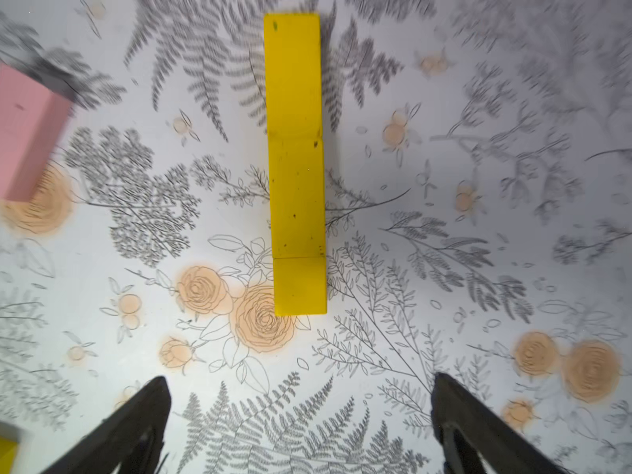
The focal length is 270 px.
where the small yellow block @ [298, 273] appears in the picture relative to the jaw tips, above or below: Above.
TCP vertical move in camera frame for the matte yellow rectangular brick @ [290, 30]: Up.
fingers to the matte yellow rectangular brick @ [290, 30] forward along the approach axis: 11cm.
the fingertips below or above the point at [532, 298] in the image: Below.
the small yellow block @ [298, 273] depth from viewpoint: 15cm.
